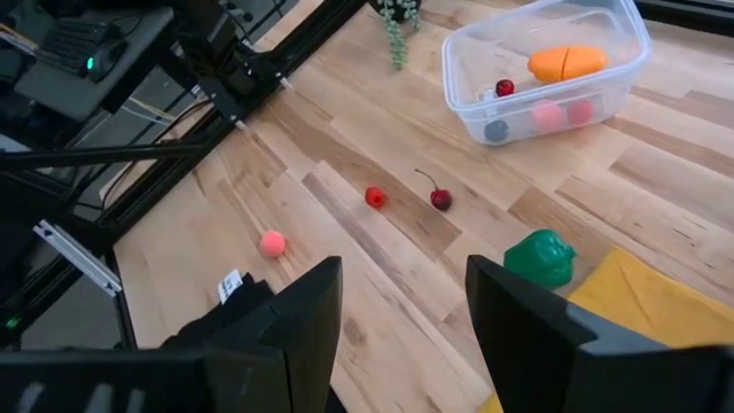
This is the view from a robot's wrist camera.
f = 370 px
Relative to where the jaws point in the wrist view, the small red berry @ x=506, y=85 is 0.038 m up.
The separation between the fingertips and the green pepper measures 0.232 m.
The arm's lateral step to align the jaws with the small red berry @ x=506, y=85 is 0.139 m to the right.
The estimated depth of the small red berry @ x=506, y=85 from the camera is 0.425 m.
